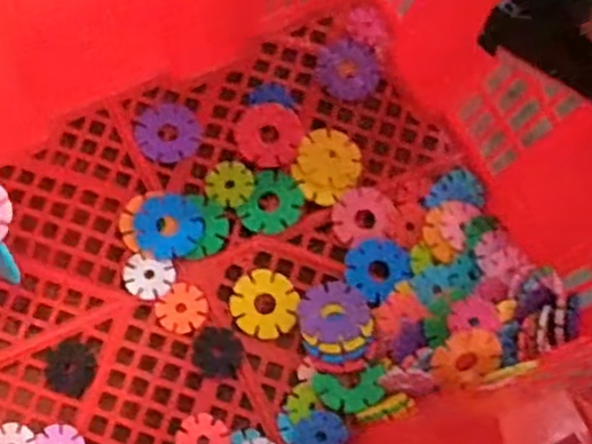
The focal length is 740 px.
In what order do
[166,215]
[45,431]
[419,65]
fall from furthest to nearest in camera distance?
[419,65] → [166,215] → [45,431]

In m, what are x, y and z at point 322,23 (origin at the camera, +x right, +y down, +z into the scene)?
(0.016, -0.137, 0.546)

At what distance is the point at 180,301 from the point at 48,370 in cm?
9.2

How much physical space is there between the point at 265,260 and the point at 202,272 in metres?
0.041

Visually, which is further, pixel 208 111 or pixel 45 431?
pixel 208 111

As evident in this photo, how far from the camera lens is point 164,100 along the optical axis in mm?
509

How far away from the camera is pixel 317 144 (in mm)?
509

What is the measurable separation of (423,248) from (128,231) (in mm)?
187

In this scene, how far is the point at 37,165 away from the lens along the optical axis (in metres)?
0.476

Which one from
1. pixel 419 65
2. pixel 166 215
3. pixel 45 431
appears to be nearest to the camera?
pixel 45 431

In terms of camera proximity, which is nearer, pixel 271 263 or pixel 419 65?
pixel 271 263

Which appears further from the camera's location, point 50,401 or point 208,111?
point 208,111

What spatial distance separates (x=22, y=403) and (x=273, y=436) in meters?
0.154

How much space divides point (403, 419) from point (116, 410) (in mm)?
169

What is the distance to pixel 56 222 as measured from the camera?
0.460 meters

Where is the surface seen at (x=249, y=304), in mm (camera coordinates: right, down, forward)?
(-30, 52, 466)

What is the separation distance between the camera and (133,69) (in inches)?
19.59

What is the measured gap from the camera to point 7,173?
0.472m

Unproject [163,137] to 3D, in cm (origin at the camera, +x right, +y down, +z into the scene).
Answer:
(-8.9, -5.6, 49.8)

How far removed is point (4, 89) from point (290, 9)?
7.85 inches

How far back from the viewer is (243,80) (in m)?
0.525

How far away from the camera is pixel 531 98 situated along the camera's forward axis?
0.465 m

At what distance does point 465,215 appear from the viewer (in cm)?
49.9
